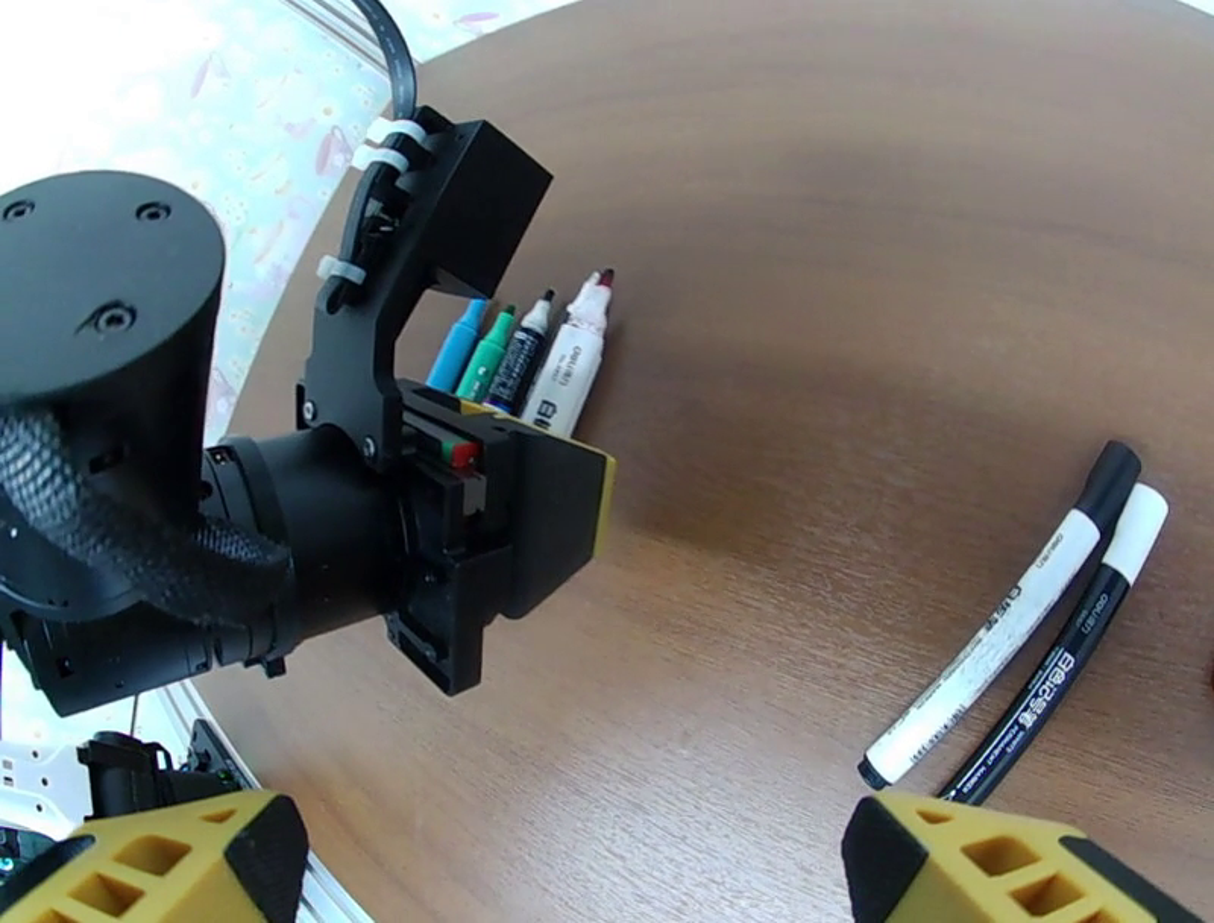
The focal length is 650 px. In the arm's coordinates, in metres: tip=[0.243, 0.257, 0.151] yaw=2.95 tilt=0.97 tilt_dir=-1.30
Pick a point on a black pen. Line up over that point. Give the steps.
Black pen: at (971, 776)
Going straight down, the gripper lands at: (814, 767)
Offset right in the picture ≈ 0.058 m
Offset up in the picture ≈ -0.008 m
Picture right, in the arm's axes = (cos(yaw), sin(yaw)) = (cos(2.95), sin(2.95)) = (-0.982, 0.190)
Picture up, in the arm's axes = (-sin(yaw), cos(yaw)) = (-0.190, -0.982)
Move = offset right · picture right + offset up · picture up = 0.058 · (-0.982, 0.190) + (-0.008) · (-0.190, -0.982) = (-0.055, 0.019) m
Target = tip + move = (0.243, 0.257) + (-0.055, 0.019) = (0.188, 0.276) m
Length of the move = √((-0.055)² + 0.019²) = 0.058 m
Lined up already (within 0.02 m)? 0.058 ≥ 0.02, so no
